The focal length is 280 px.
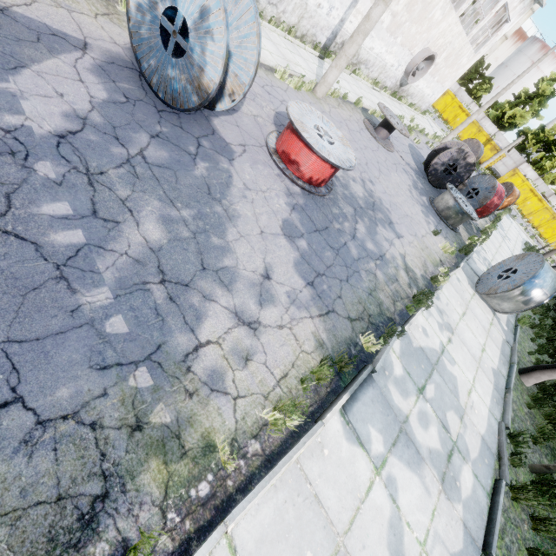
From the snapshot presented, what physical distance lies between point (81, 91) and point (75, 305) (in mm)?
3416

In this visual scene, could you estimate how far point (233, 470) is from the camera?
2777 mm

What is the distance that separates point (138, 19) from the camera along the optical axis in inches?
177

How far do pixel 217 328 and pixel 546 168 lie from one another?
55.7 meters

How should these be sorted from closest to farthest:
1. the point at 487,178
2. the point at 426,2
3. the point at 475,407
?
the point at 475,407, the point at 487,178, the point at 426,2

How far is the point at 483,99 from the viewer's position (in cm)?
6231

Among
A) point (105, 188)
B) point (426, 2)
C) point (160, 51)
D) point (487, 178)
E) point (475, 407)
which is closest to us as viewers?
point (105, 188)

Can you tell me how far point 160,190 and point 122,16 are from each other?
4.62 m

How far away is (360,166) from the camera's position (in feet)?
31.2

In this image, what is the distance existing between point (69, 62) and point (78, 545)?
5.91 meters

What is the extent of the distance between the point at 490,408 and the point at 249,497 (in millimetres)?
6409

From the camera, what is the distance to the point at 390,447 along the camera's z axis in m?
4.09

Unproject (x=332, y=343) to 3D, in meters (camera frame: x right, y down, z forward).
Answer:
(0.87, 1.05, 4.47)

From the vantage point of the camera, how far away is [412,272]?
25.0ft

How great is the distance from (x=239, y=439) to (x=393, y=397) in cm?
294

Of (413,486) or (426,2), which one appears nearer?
(413,486)

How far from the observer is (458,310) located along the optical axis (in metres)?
8.15

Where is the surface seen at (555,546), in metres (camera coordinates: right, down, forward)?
(5.19, 5.02, 5.20)

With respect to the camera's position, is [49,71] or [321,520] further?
[49,71]

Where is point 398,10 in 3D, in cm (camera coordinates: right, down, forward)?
(650, -1442, 1501)

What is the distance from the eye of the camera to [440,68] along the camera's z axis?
2228 centimetres

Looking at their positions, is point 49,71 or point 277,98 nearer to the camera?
point 49,71

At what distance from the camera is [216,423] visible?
2.90 m
